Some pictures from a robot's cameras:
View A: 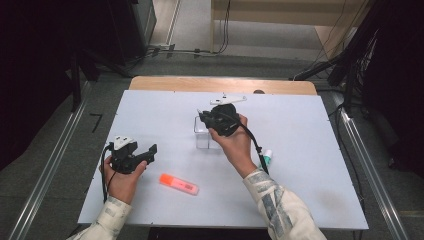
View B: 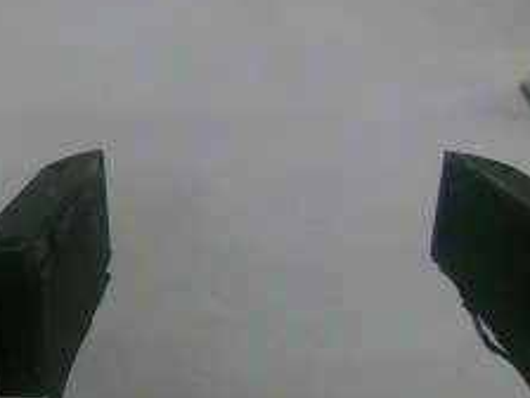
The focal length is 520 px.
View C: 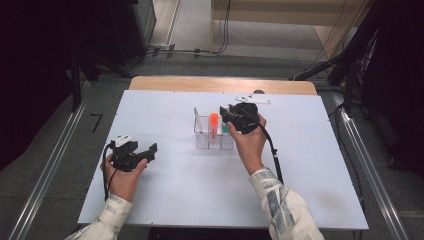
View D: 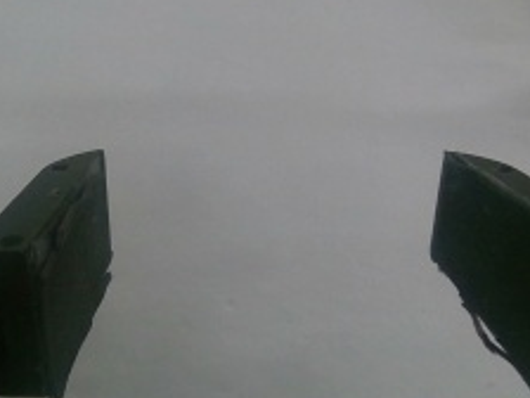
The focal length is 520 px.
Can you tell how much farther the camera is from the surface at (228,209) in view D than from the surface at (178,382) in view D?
About 1.2 in.
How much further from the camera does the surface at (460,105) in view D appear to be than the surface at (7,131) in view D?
About 2.2 in.
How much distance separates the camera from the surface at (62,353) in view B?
About 2.9 in.
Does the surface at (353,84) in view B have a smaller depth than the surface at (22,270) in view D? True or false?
False.
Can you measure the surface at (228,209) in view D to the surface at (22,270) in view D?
About 3.8 in.
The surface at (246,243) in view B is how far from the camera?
About 6.4 in.
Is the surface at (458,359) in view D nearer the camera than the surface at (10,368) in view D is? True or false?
False.
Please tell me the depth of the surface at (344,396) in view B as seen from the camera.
About 5.6 in.
